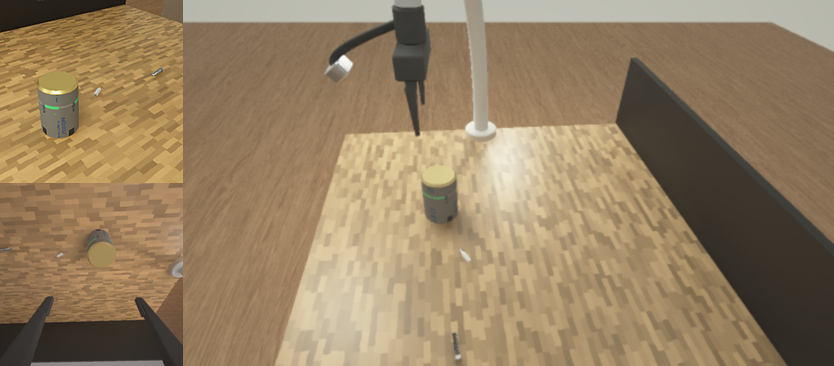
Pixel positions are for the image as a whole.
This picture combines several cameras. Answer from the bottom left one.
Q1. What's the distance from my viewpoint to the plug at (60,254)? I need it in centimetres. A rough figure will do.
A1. It's roughly 37 cm from the lens.

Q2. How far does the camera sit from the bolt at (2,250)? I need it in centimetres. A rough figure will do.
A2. About 35 cm from the camera.

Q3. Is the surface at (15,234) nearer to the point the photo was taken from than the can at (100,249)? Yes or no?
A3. no

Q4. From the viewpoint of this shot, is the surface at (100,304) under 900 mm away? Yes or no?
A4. yes

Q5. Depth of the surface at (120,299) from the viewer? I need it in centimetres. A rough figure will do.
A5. Approximately 56 cm.

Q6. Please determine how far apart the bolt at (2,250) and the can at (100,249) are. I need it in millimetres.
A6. Roughly 344 mm.

